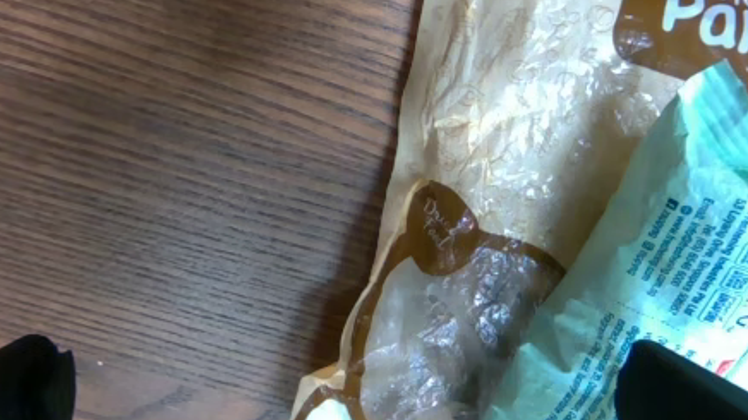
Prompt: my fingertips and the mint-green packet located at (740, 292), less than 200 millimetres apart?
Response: yep

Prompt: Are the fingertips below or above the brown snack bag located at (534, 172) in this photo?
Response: below

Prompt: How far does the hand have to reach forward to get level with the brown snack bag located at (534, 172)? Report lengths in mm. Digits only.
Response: 40

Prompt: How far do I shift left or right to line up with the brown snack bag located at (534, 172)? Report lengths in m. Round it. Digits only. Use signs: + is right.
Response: 0.05

